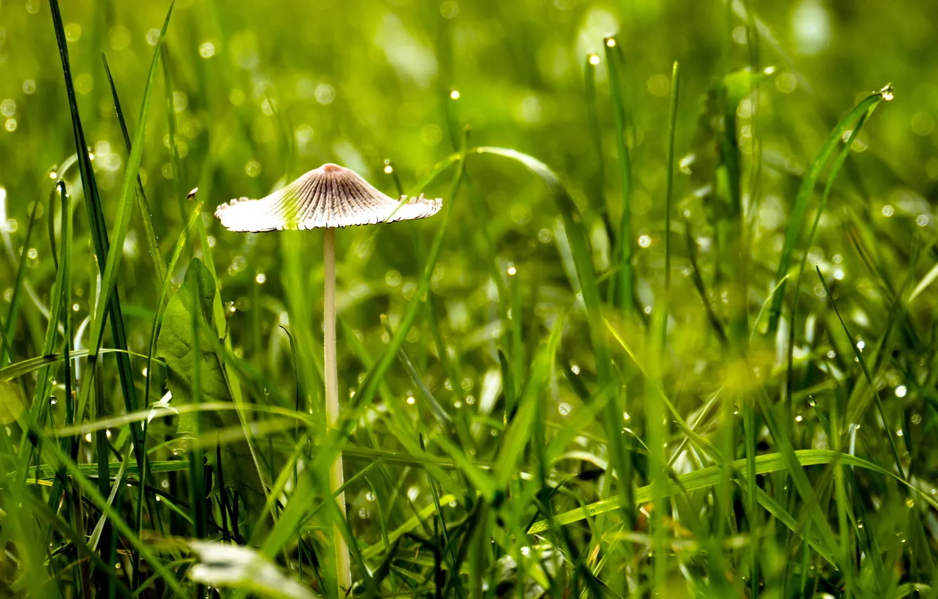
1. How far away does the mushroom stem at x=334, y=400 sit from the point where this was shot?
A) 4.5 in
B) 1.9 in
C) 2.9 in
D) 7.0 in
D) 7.0 in
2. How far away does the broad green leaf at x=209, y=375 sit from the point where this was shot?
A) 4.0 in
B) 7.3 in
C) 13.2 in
B) 7.3 in
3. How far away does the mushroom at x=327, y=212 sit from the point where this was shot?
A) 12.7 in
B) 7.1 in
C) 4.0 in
B) 7.1 in
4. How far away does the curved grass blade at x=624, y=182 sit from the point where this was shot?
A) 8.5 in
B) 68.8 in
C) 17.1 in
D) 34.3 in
A) 8.5 in
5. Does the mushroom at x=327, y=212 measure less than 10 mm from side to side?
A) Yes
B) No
B) No
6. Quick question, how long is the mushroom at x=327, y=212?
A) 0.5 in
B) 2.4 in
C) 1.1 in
B) 2.4 in
